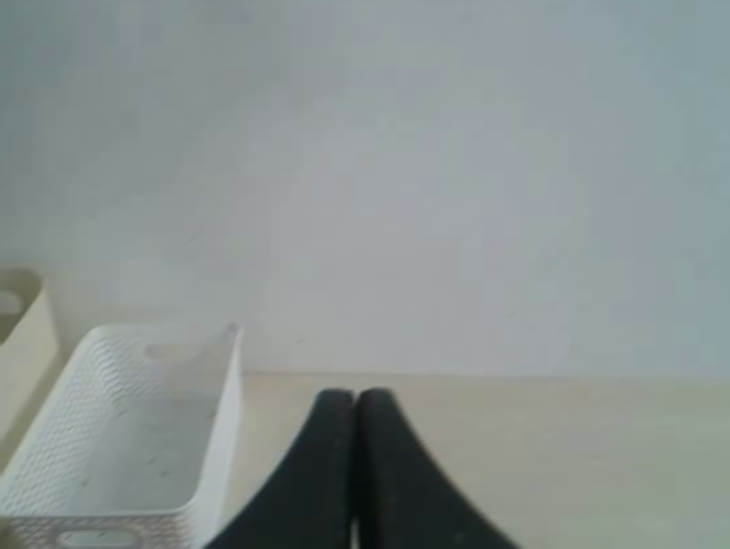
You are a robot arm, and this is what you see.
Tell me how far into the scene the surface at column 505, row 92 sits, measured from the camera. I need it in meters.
0.519
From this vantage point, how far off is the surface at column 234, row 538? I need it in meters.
0.072
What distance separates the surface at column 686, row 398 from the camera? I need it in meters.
0.643
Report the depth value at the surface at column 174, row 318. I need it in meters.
0.661
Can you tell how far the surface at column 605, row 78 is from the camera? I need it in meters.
0.509
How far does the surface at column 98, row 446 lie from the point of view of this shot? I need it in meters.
0.607
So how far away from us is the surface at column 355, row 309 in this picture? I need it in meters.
0.641
